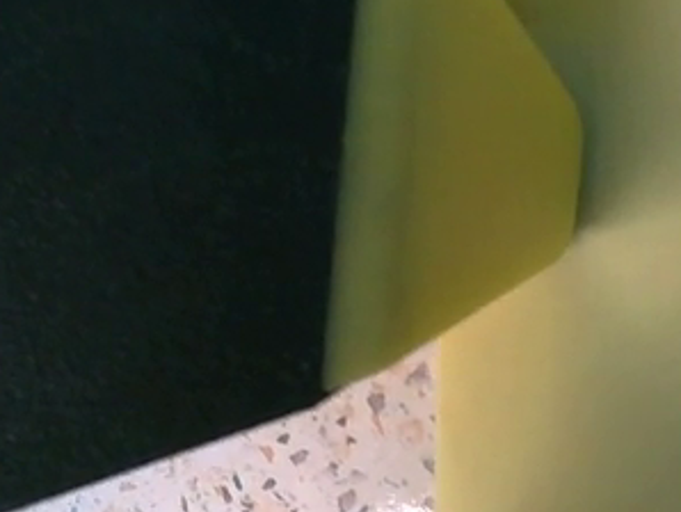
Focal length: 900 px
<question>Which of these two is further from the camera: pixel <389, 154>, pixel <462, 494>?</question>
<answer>pixel <462, 494></answer>
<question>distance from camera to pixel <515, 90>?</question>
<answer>approx. 0.073 m</answer>
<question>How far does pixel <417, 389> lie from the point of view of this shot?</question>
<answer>approx. 0.106 m</answer>
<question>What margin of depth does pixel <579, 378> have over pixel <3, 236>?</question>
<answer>approx. 0.041 m</answer>
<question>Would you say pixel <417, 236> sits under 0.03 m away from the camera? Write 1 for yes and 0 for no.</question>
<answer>0</answer>
